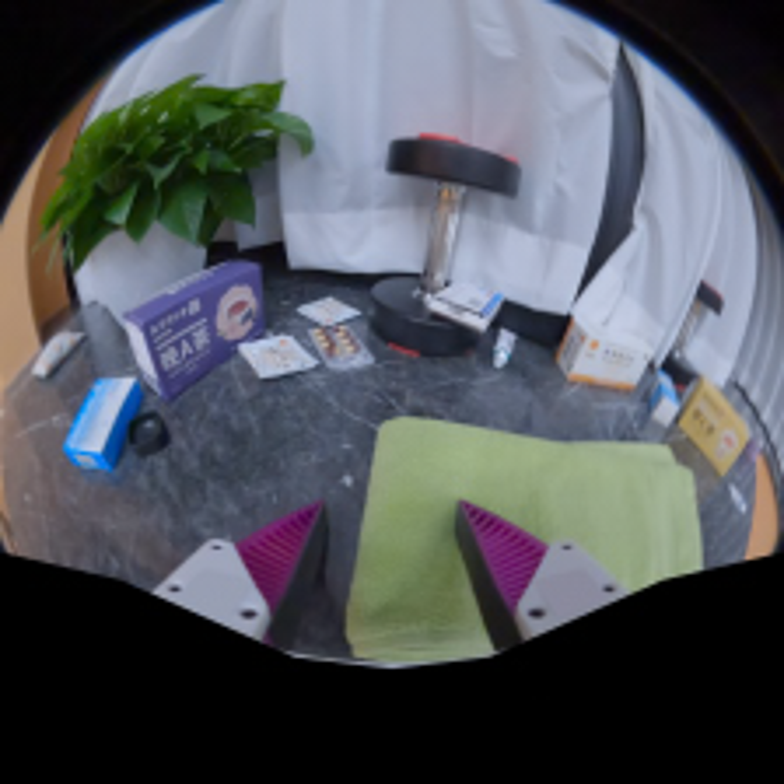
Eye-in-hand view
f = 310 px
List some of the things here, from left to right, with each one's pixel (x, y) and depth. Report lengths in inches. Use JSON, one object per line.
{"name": "small black round object", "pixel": [148, 435], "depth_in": 8.5}
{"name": "purple box", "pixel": [197, 323], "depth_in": 10.6}
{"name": "white packet", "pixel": [274, 355], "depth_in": 13.3}
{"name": "white packet", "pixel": [327, 309], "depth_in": 17.5}
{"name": "pill blister pack", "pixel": [341, 348], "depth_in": 14.6}
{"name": "black dumbbell", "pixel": [400, 316], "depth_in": 14.1}
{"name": "small black round object", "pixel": [456, 162], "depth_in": 9.2}
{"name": "small white tube", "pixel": [505, 341], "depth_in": 17.0}
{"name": "white orange box", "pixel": [589, 355], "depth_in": 14.5}
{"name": "green towel", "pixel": [631, 509], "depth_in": 8.0}

